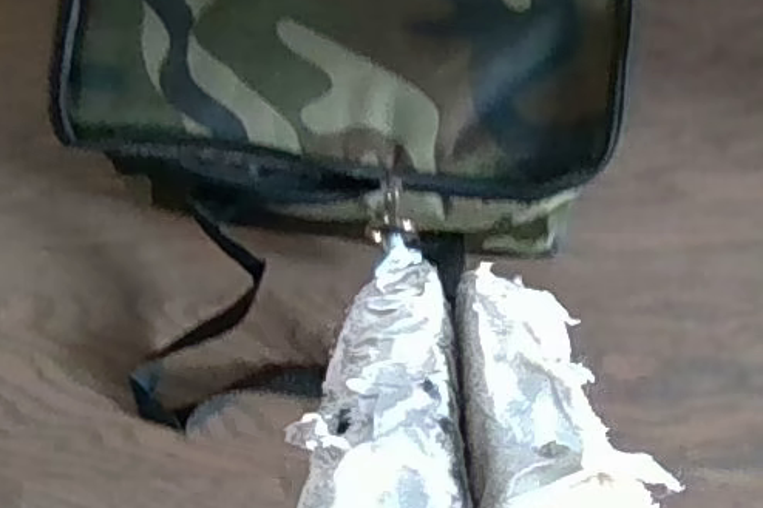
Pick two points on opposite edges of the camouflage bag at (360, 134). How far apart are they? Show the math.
Real span ≈ 30.1 cm
Opposite edges: (52, 127), (619, 140)
Span in the image = sqrt((619 - 52)^2 + (140 - 127)^2) = 567 px
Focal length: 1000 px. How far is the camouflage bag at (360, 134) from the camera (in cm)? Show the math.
Distance from the camera = focal length * real span / span in the image = 1000 * 30.1 / 567 = 53.1 cm
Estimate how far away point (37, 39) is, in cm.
73.0
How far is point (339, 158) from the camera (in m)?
0.523
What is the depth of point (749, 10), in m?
0.704
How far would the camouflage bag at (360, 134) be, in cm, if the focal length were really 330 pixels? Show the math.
Distance from the camera = focal length * real span / span in the image = 330 * 30.1 / 567 = 17.5 cm
